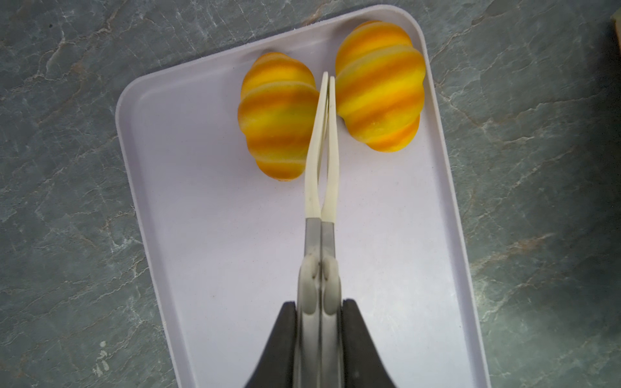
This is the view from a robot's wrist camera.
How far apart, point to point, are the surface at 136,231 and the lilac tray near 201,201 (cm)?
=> 7.6 cm.
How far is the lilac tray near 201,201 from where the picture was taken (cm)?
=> 20.2 cm.
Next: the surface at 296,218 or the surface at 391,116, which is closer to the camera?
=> The surface at 391,116.
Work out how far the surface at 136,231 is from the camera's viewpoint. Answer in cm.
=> 21.3 cm.
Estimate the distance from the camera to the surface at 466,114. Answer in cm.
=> 18.6 cm.
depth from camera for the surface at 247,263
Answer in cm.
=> 20.2 cm.
